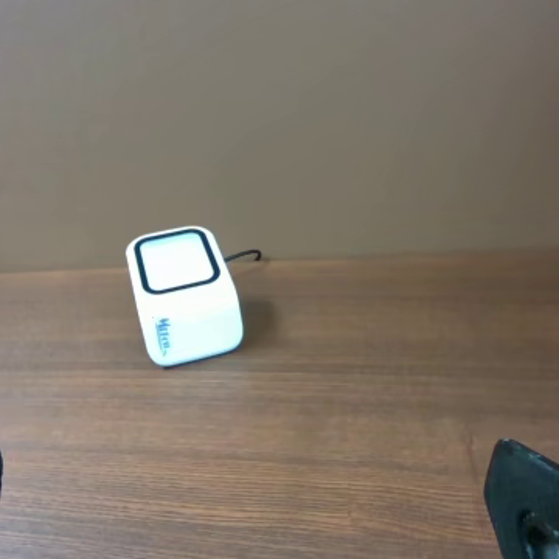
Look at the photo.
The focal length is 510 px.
With the gripper as reference, the white scanner sits to the left.
